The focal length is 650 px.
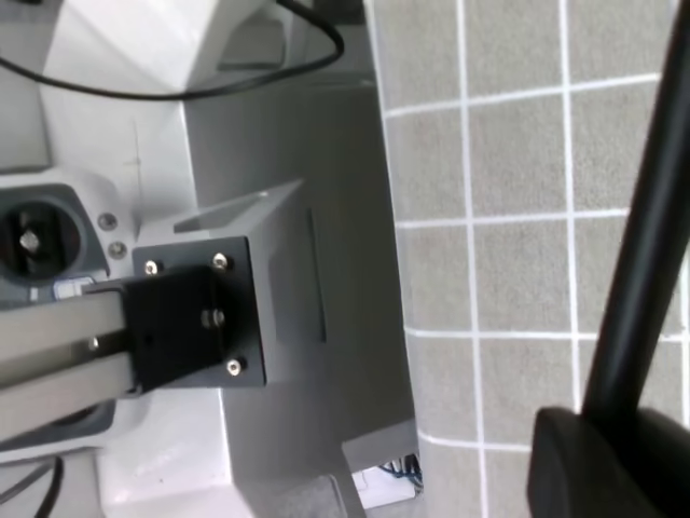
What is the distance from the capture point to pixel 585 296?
0.27 metres

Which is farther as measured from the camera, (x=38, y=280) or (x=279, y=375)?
(x=38, y=280)

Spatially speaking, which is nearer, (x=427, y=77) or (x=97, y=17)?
(x=427, y=77)

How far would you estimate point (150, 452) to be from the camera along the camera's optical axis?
51.3cm

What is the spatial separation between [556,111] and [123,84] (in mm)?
313

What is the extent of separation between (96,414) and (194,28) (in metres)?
0.26

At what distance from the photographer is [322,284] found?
0.54m

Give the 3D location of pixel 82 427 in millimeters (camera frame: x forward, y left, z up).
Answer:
(437, 166, -99)

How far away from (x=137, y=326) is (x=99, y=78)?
0.820ft

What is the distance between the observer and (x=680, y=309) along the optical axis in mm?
255

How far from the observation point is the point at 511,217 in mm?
278

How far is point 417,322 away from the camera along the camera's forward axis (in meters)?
0.30

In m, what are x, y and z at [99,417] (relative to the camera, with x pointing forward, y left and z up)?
(0.439, 0.155, -0.092)

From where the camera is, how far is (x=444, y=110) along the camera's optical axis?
0.927 ft

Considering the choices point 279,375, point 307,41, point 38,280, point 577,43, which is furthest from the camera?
point 307,41

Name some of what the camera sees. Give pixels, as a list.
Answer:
- pen [642, 248]

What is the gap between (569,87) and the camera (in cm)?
26.2

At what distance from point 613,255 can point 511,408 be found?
0.08 meters
